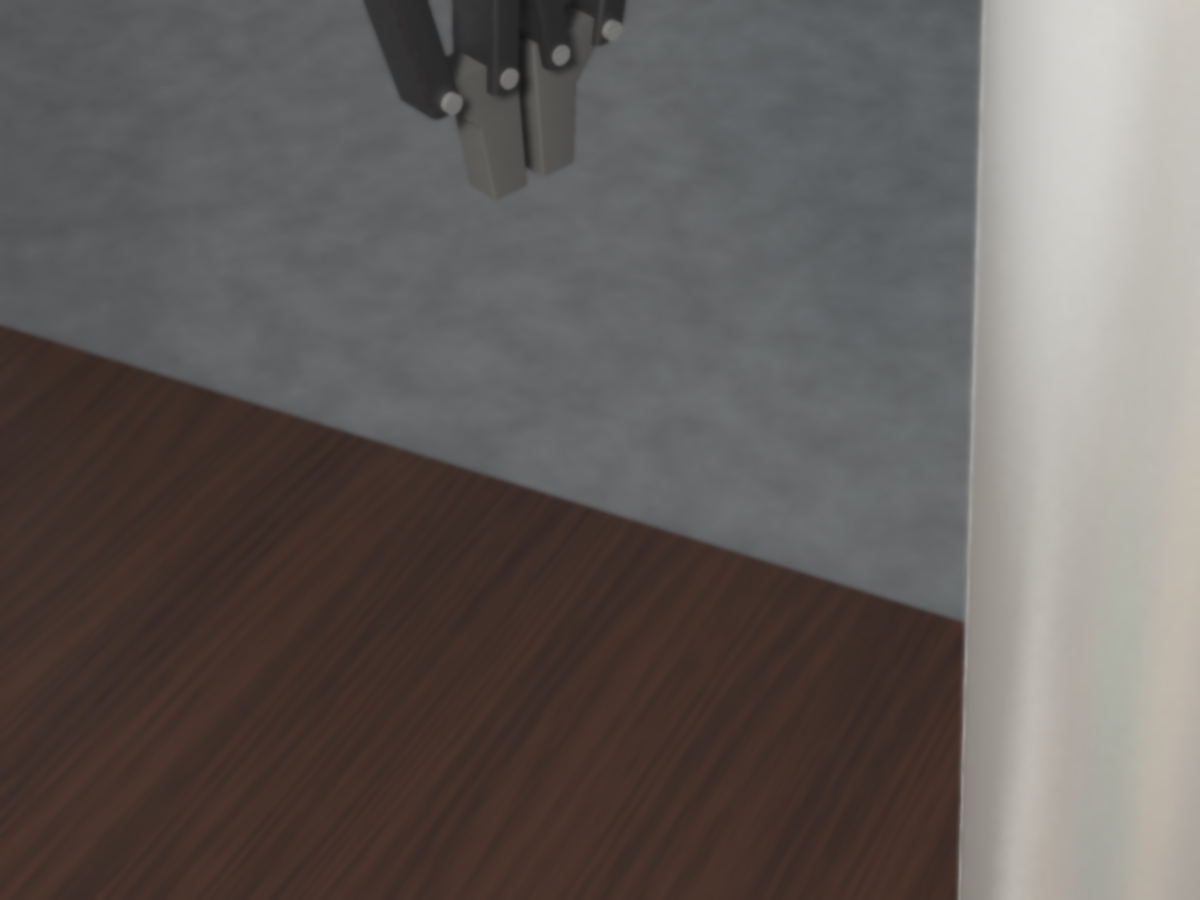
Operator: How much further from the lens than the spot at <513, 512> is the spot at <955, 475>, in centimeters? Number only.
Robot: 121.7
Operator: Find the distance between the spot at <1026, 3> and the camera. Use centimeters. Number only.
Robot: 12.1
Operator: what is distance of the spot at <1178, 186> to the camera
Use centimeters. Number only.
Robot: 11.6
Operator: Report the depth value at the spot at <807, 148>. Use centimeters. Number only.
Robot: 251.9
